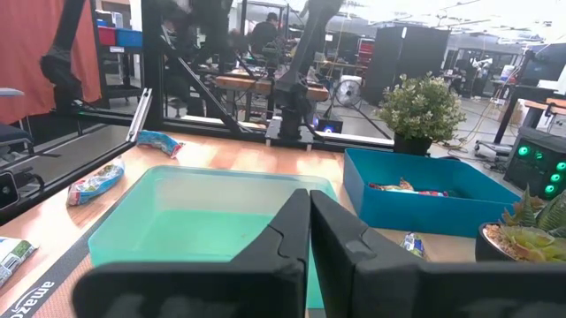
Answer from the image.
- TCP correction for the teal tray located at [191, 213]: 15 cm left, then 17 cm down
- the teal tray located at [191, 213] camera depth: 42 cm
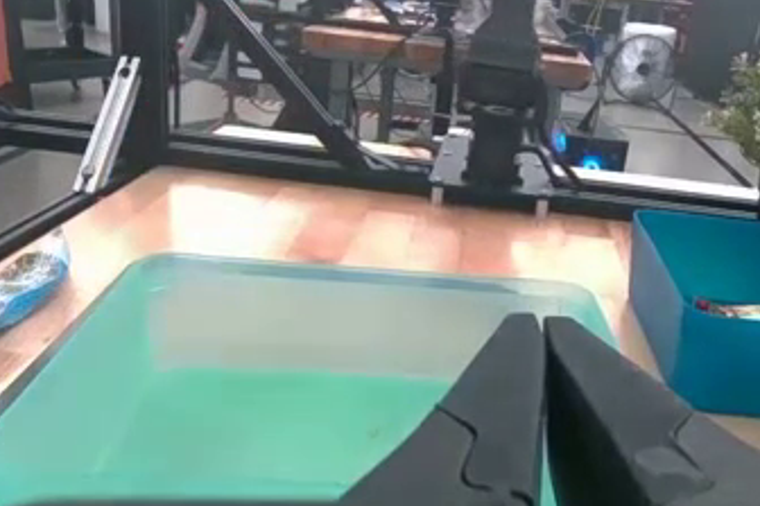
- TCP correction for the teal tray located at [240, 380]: 15 cm left, then 17 cm down
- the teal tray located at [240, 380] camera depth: 42 cm
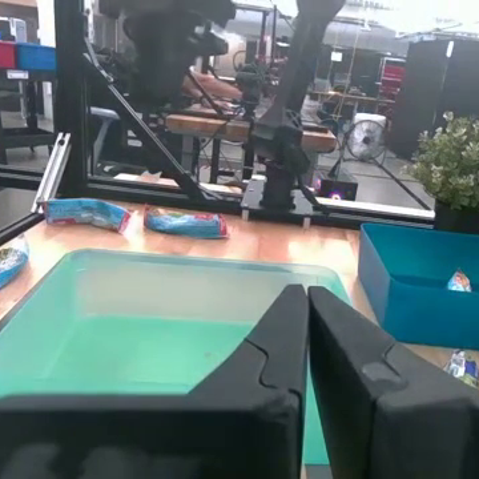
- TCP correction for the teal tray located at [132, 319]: 15 cm left, then 17 cm down
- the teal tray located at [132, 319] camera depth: 43 cm
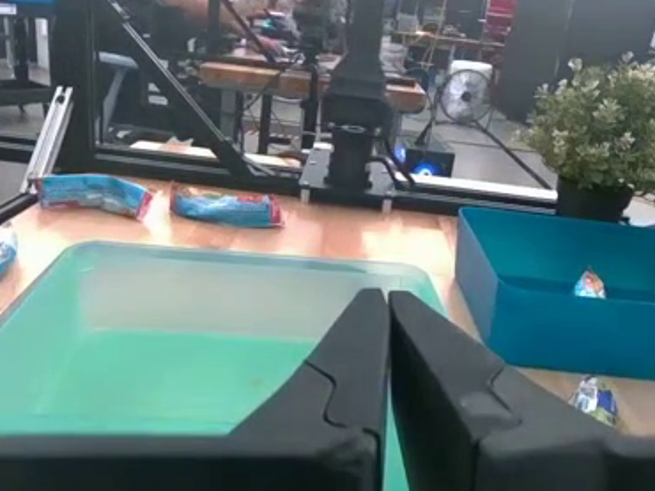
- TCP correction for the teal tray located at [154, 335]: 15 cm left, then 17 cm down
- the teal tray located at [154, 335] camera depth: 43 cm
